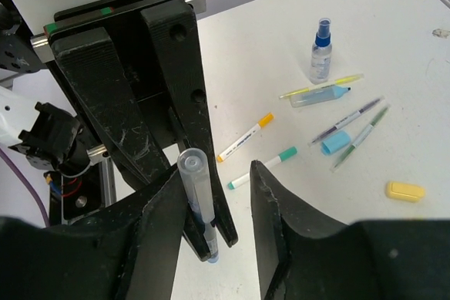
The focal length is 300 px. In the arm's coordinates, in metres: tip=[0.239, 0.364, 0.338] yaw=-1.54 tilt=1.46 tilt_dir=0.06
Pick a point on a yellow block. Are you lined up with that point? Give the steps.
Yellow block: pixel (397, 190)
Going straight down, the gripper lands at: (221, 171)
Gap right in the picture ~ 0.189 m
Gap up in the picture ~ 0.093 m, ignoring height (the point only appears below the landing spot because of the viewpoint)
Picture right, in the arm's axes = (cos(yaw), sin(yaw)) = (cos(-1.54), sin(-1.54)) = (0.031, -1.000)
Picture up, in the arm's axes = (-sin(yaw), cos(yaw)) = (1.000, 0.031)
Move = gap right * picture right + gap up * picture up = 0.189 * (0.031, -1.000) + 0.093 * (1.000, 0.031) = (0.099, -0.186) m
New position = tip + move = (0.239, 0.364) + (0.099, -0.186) = (0.338, 0.178) m
Distance to move = sqrt(0.099**2 + (-0.186)**2) = 0.211 m
Lined up (within 0.02 m)? 0.211 >= 0.02, so no
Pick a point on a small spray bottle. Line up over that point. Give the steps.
Small spray bottle: pixel (321, 47)
Going straight down, the gripper lands at: (221, 171)
Gap right in the picture ~ 0.109 m
Gap up in the picture ~ 0.303 m
Picture right, in the arm's axes = (cos(yaw), sin(yaw)) = (cos(-1.54), sin(-1.54)) = (0.031, -1.000)
Picture up, in the arm's axes = (-sin(yaw), cos(yaw)) = (1.000, 0.031)
Move = gap right * picture right + gap up * picture up = 0.109 * (0.031, -1.000) + 0.303 * (1.000, 0.031) = (0.306, -0.100) m
New position = tip + move = (0.239, 0.364) + (0.306, -0.100) = (0.545, 0.264) m
Distance to move = sqrt(0.306**2 + (-0.100)**2) = 0.322 m
Lined up to begin with (within 0.02 m)? 0.322 >= 0.02, so no
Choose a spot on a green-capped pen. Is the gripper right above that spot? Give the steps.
Green-capped pen: pixel (366, 132)
Going straight down, the gripper lands at: (221, 171)
Gap right in the picture ~ 0.171 m
Gap up in the picture ~ 0.196 m
Picture right, in the arm's axes = (cos(yaw), sin(yaw)) = (cos(-1.54), sin(-1.54)) = (0.031, -1.000)
Picture up, in the arm's axes = (-sin(yaw), cos(yaw)) = (1.000, 0.031)
Move = gap right * picture right + gap up * picture up = 0.171 * (0.031, -1.000) + 0.196 * (1.000, 0.031) = (0.201, -0.165) m
New position = tip + move = (0.239, 0.364) + (0.201, -0.165) = (0.440, 0.199) m
Distance to move = sqrt(0.201**2 + (-0.165)**2) = 0.260 m
Lined up (within 0.02 m)? 0.260 >= 0.02, so no
